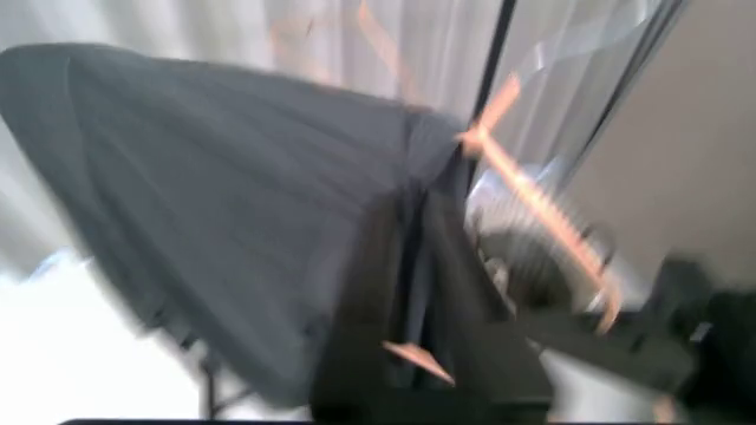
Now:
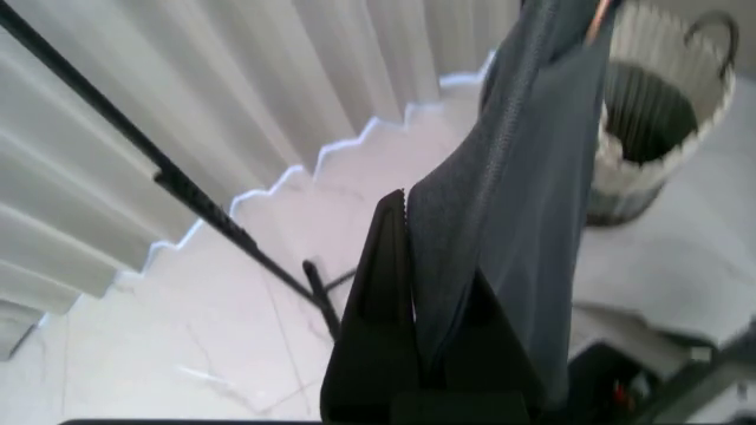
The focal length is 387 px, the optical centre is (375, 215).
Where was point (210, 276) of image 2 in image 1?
[100, 311]
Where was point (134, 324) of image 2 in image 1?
out of view
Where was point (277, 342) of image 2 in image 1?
[141, 405]
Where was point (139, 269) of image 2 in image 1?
[24, 280]
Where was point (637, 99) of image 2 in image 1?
[540, 270]
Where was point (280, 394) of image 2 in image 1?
out of view
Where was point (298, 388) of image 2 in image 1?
out of view
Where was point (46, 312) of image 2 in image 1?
out of view
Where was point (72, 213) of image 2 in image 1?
out of view
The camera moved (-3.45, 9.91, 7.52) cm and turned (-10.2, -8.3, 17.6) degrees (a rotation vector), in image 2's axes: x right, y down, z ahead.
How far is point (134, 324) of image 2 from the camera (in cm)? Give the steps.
Match in image 1: out of view, so can't triangulate
Estimated depth ≈ 138.0 cm
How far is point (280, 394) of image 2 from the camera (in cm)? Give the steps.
Match in image 1: out of view, so can't triangulate
Estimated depth ≈ 112.7 cm
